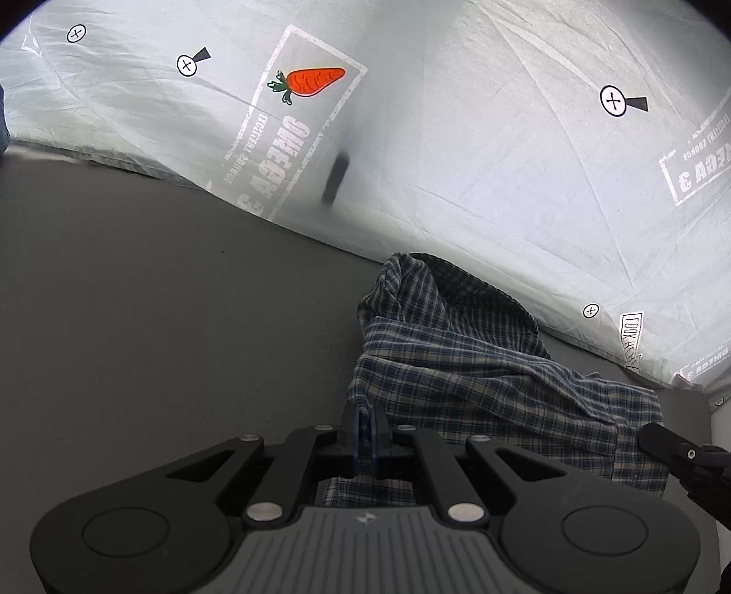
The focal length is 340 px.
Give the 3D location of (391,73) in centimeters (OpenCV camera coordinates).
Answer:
(2.3, -21.3, 22.4)

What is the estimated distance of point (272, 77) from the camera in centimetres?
24.1

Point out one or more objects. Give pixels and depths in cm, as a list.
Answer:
- dark grey table (160, 297): 24.1 cm

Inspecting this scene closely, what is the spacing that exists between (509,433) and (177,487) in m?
0.180

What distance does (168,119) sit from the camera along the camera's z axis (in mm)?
273

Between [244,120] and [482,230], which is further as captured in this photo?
[482,230]

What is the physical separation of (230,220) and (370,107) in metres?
0.179

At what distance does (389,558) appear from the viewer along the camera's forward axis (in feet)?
0.156

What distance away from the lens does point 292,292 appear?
0.969 feet

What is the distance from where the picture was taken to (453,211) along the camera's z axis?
0.331 metres

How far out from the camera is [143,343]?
0.698 ft

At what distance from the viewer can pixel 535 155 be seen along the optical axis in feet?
0.827

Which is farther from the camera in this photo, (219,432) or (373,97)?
(373,97)

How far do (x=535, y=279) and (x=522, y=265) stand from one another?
0.104 ft

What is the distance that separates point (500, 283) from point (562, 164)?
174 millimetres

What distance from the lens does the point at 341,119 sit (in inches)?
10.61

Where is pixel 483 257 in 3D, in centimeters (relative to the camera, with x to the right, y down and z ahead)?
(13.9, -8.6, 37.4)

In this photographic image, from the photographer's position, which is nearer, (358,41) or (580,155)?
(358,41)
